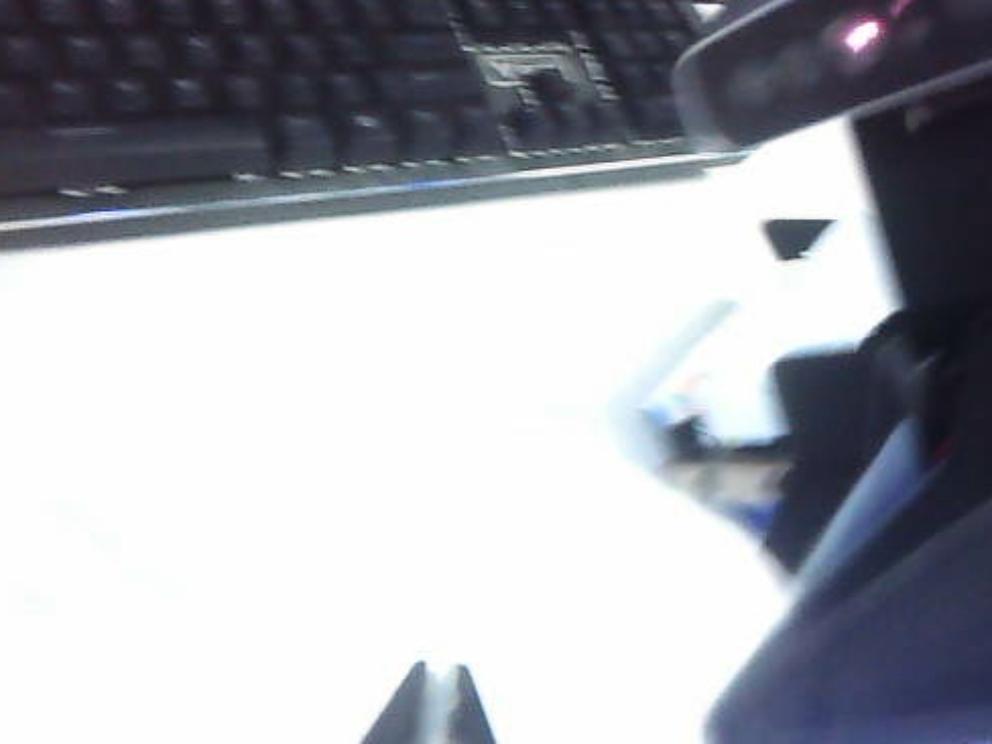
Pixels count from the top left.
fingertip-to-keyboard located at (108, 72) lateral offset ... Left 13.4 centimetres
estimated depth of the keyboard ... 31.0 centimetres
